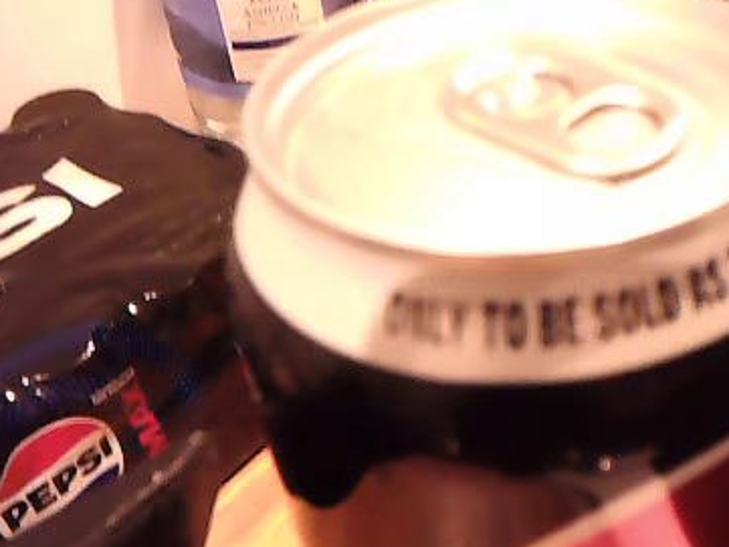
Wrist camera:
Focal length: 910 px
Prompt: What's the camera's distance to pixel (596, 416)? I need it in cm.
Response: 7.7 centimeters.

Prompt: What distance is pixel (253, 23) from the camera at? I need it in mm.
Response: 637 millimeters.

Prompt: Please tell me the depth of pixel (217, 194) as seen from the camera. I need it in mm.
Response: 497 millimeters.

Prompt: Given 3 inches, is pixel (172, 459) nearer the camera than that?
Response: No.

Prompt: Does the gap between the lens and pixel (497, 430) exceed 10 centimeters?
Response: No.

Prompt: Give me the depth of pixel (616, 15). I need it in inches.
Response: 4.0 inches.

